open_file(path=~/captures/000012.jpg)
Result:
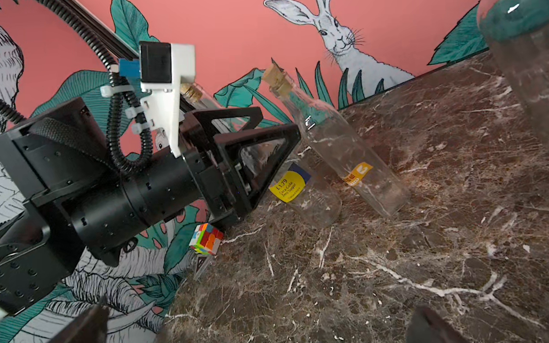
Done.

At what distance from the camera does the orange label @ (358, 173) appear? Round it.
41 centimeters

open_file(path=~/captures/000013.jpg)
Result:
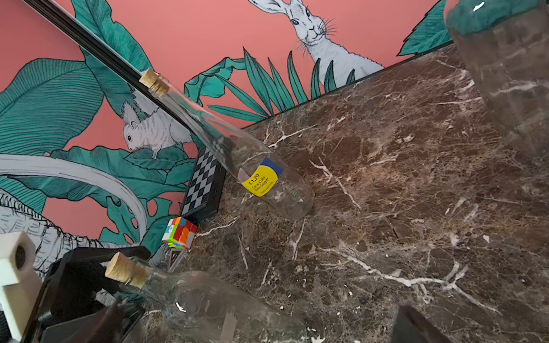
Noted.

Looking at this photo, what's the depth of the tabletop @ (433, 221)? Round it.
39 centimeters

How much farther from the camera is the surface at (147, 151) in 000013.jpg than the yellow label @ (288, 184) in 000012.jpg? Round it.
41 centimeters

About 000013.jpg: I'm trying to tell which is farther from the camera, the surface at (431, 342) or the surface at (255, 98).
the surface at (255, 98)

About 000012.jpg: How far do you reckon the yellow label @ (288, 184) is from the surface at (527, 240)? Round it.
28 centimeters

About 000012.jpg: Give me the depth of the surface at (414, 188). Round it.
47 centimeters

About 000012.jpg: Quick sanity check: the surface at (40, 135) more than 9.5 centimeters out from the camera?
yep

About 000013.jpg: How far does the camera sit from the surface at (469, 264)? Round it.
35 centimeters

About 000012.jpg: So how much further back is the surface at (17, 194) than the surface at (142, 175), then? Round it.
41 centimeters

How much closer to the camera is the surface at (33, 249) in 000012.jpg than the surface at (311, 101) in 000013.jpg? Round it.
55 centimeters

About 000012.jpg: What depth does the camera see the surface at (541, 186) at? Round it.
35 centimeters

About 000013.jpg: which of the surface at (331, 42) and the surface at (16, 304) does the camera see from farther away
the surface at (331, 42)

